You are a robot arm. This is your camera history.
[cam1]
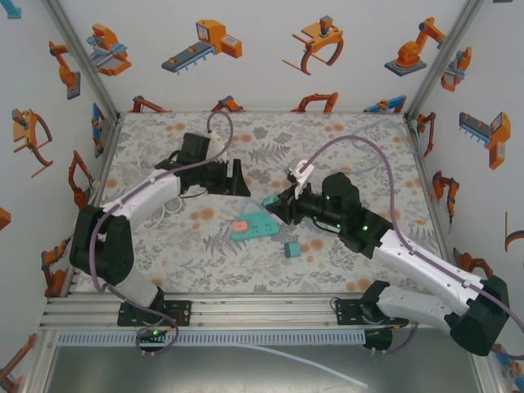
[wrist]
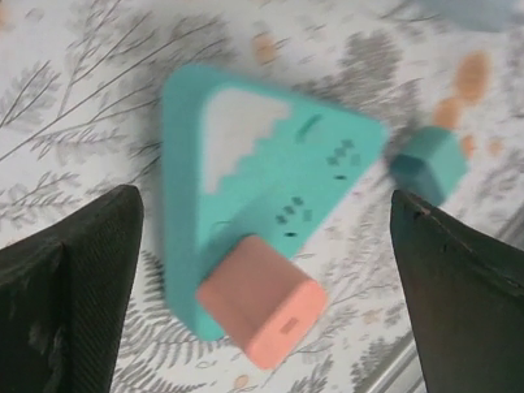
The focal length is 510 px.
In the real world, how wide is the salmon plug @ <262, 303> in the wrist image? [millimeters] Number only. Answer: 49
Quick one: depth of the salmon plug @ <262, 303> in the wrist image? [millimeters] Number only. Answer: 215
